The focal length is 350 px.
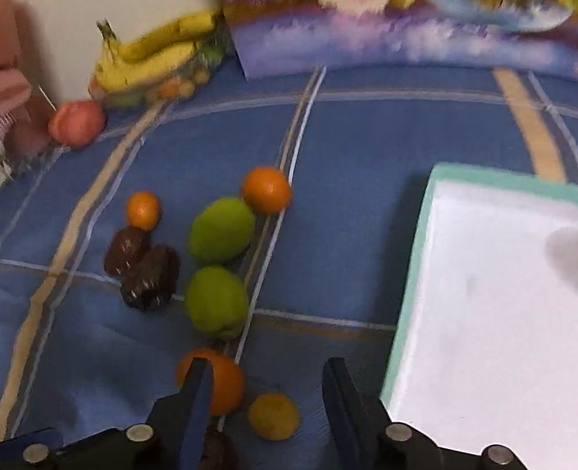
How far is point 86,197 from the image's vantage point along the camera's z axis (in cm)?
35.3

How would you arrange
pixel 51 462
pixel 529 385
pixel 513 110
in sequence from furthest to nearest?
pixel 513 110
pixel 529 385
pixel 51 462

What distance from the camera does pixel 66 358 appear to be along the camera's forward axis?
231 mm

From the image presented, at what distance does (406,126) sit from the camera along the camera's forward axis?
0.271 meters

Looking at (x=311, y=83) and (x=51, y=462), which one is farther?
(x=311, y=83)

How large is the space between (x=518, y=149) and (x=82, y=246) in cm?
39.7

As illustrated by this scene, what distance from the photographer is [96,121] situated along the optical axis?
440 mm

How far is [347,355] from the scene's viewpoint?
0.597 ft

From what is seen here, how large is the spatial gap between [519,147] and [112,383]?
0.350 metres

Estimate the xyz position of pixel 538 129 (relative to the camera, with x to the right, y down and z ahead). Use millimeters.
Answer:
(209, -95, 230)

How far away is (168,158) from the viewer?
34.0cm

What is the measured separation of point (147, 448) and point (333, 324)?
14.4 centimetres

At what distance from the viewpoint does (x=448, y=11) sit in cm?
27.9

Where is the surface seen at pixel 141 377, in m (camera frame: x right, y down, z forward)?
(-0.099, 0.094, 0.205)

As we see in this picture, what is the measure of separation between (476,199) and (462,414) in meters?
0.134

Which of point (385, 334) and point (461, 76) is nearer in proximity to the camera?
point (385, 334)

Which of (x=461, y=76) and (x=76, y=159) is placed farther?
(x=76, y=159)

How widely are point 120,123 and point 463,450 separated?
1.754 ft

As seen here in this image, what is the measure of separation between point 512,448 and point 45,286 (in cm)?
40.2

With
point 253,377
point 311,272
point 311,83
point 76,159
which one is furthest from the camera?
point 76,159

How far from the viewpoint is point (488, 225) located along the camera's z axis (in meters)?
0.200

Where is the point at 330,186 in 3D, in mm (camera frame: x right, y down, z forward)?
(31, -36, 254)

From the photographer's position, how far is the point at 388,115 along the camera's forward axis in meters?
0.285
